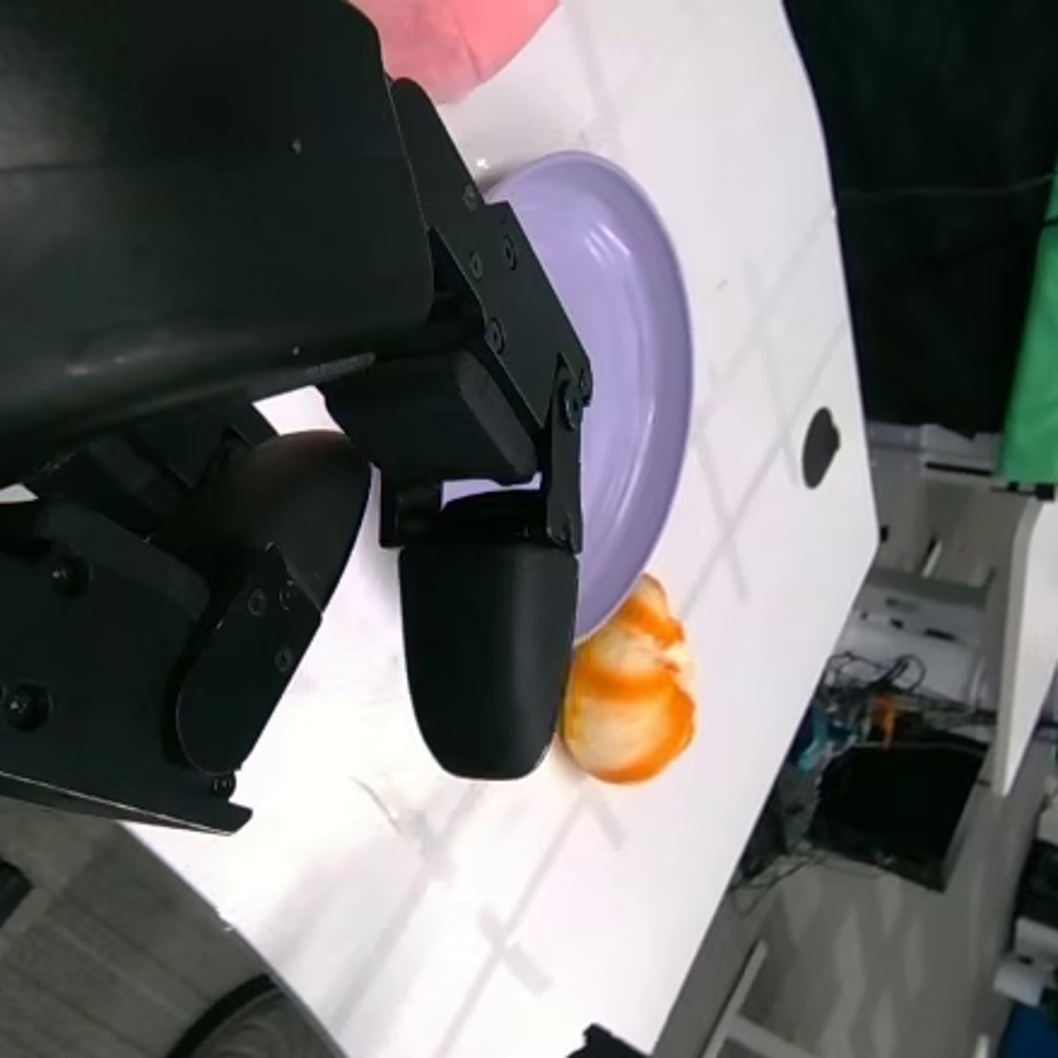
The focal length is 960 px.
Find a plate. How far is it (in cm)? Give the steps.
Location: (642, 290)
Opposite edges: (569, 153), (650, 554)
Size in the image = sqrt((650 - 569)^2 + (554 - 153)^2) = 409 px
Actual size ≈ 18.9 cm
Distance from the camera = focal length * actual size / size in the image = 960 * 18.9 / 409 = 44.4 cm
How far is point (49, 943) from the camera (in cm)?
114.6
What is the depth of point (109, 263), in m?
0.07
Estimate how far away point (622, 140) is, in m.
0.43
